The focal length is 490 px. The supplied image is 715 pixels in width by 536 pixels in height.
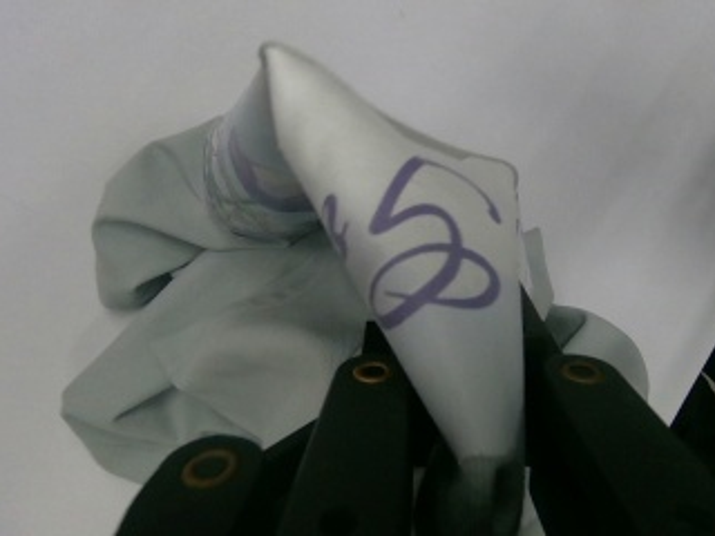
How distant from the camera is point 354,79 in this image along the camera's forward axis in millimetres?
288

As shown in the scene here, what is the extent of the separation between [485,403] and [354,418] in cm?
1.9

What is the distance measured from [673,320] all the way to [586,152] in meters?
0.116

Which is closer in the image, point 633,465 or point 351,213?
point 633,465

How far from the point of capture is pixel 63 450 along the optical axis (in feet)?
0.830

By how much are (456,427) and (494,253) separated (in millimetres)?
27

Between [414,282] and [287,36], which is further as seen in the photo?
[287,36]

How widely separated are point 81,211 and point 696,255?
357 mm

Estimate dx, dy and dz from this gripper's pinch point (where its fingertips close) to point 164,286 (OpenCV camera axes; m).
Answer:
(-0.119, 0.008, 0.149)

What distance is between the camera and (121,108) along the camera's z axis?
27.7 centimetres

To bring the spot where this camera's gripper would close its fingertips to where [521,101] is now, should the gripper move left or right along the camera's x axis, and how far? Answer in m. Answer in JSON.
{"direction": "right", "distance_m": 0.082}

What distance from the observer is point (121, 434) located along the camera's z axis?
244 millimetres

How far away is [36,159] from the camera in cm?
27.1

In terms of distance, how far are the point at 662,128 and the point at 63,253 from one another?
0.359 meters

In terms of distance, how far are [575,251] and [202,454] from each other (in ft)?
0.875

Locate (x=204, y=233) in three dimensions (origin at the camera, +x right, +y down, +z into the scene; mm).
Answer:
(-73, -17, 242)

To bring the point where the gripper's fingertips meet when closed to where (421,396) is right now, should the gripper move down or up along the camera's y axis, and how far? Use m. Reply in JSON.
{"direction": "down", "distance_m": 0.017}

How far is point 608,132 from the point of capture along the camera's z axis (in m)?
0.292

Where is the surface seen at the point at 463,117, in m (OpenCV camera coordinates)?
(0.065, -0.091, 0.289)

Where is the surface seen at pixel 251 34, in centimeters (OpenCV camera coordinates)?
(-6.1, -13.6, 28.7)

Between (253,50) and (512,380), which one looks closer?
(512,380)

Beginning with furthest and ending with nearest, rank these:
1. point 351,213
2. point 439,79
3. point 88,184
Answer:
point 439,79
point 88,184
point 351,213

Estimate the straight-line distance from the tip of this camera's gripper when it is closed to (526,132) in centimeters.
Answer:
21.6

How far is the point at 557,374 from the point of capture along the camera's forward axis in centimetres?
7.1

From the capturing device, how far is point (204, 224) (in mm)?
242

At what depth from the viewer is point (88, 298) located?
0.263m

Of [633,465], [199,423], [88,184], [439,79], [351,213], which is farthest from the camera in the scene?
[439,79]
